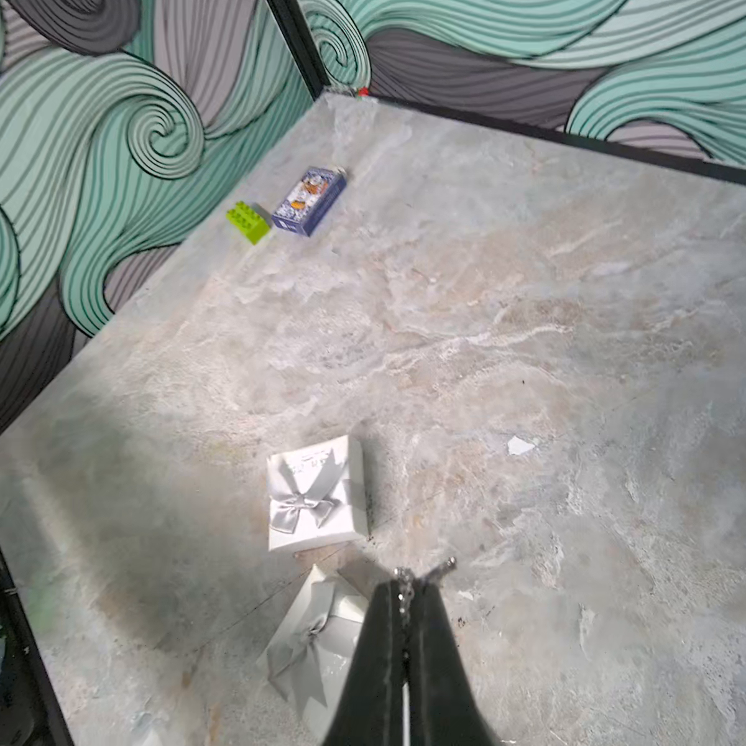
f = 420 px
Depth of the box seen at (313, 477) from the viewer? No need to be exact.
13 in

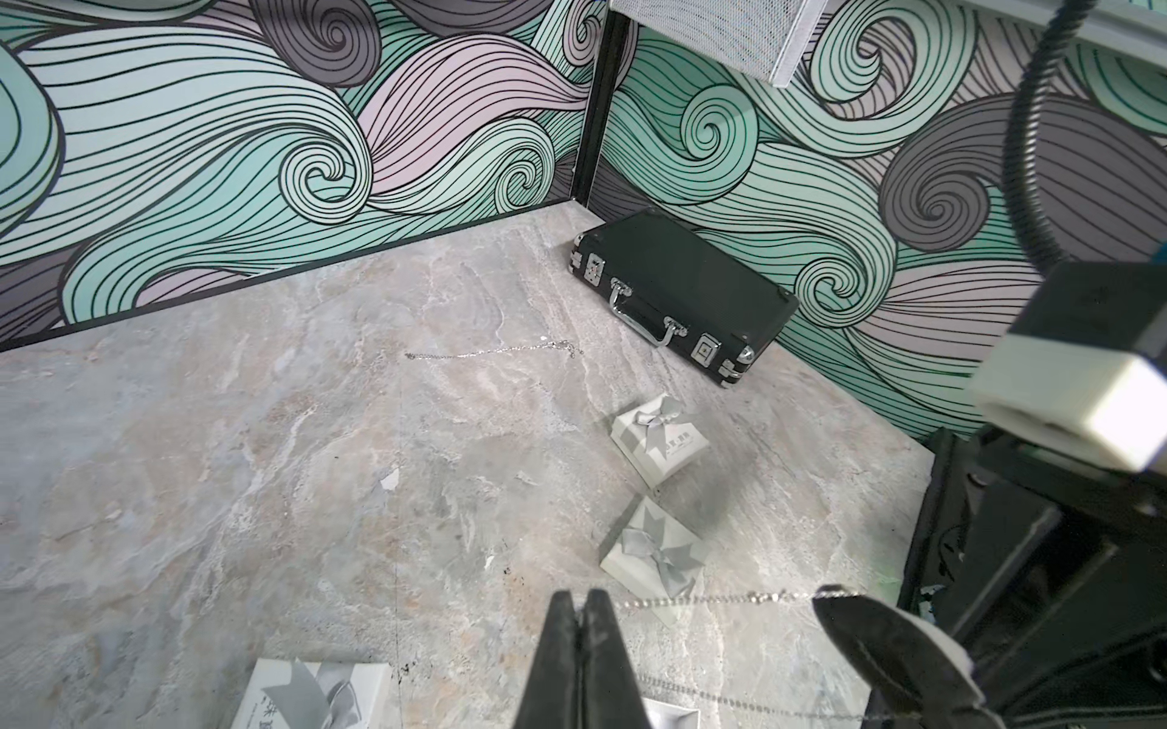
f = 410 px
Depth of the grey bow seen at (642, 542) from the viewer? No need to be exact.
14 in

